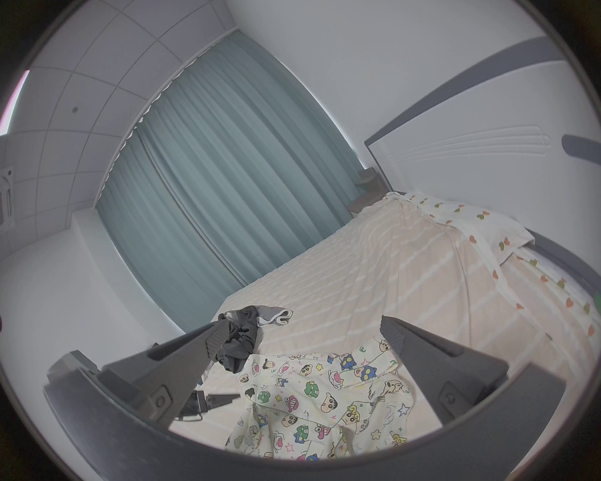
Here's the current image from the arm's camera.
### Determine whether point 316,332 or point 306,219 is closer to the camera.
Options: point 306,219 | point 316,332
point 316,332

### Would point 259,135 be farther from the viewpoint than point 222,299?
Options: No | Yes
No

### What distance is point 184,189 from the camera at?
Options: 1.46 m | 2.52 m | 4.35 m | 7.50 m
1.46 m

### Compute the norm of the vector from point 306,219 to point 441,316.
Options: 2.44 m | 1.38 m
1.38 m

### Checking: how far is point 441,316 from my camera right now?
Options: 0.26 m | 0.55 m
0.26 m

